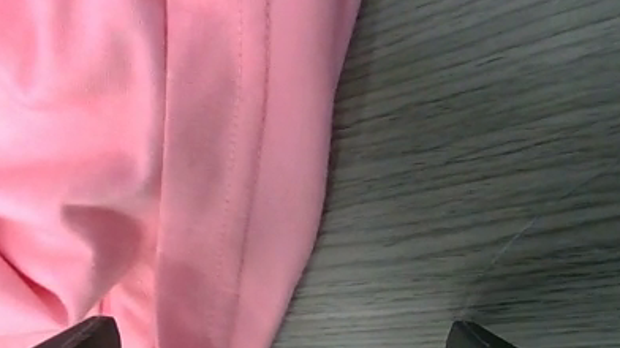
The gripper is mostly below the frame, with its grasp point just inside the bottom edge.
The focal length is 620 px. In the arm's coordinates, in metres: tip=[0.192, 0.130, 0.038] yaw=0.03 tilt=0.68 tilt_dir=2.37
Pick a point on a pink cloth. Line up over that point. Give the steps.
Pink cloth: at (57, 86)
Spot straight below the gripper: (325, 293)
Error right in the picture ≈ -0.056 m
Error up in the picture ≈ 0.055 m
Picture right, in the arm's axes = (cos(yaw), sin(yaw)) = (cos(0.03), sin(0.03)) = (1.000, 0.030)
Picture up, in the arm's axes = (-sin(yaw), cos(yaw)) = (-0.030, 1.000)
Move = error right · picture right + error up · picture up = -0.056 · (1.000, 0.030) + 0.055 · (-0.030, 1.000) = (-0.058, 0.053) m
New position = tip + move = (0.192, 0.130) + (-0.058, 0.053) = (0.134, 0.183) m
Length of the move = √((-0.058)² + 0.053²) = 0.079 m
Lined up before moving (within 0.02 m)? 0.079 ≥ 0.02, so no
